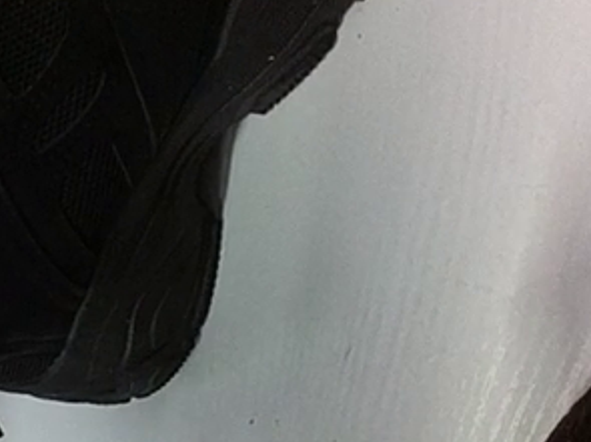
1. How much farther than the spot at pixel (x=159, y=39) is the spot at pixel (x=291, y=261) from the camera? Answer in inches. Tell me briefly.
1.7 in.
